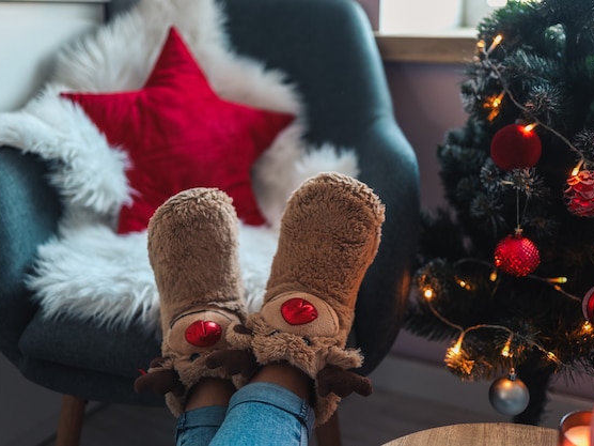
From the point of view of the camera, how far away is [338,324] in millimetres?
813

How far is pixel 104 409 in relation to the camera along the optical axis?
1.46 meters

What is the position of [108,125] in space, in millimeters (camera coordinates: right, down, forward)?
(-347, -179, 1245)

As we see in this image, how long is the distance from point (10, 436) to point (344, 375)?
827mm

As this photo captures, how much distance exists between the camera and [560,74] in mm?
908

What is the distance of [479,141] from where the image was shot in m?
1.05

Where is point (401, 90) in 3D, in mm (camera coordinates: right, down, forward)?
(221, -282, 1441)

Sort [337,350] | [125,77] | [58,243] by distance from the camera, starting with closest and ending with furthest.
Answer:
[337,350] < [58,243] < [125,77]

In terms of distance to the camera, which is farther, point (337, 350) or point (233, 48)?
point (233, 48)

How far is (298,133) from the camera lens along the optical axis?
1.33 meters

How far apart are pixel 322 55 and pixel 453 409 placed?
2.63 feet

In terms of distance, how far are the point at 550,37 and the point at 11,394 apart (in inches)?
43.8

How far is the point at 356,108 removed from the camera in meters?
1.29

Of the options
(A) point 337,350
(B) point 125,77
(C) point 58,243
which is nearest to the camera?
(A) point 337,350

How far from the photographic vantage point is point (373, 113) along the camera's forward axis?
4.14ft

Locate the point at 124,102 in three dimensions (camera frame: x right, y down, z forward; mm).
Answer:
(-323, -226, 1266)

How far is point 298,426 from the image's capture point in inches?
27.8

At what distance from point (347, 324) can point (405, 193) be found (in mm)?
257

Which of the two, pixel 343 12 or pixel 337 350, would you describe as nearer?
pixel 337 350

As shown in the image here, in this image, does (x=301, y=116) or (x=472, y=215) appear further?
(x=301, y=116)

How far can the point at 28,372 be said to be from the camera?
40.3 inches

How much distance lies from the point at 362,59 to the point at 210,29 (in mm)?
317

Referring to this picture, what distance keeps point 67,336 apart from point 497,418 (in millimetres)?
915
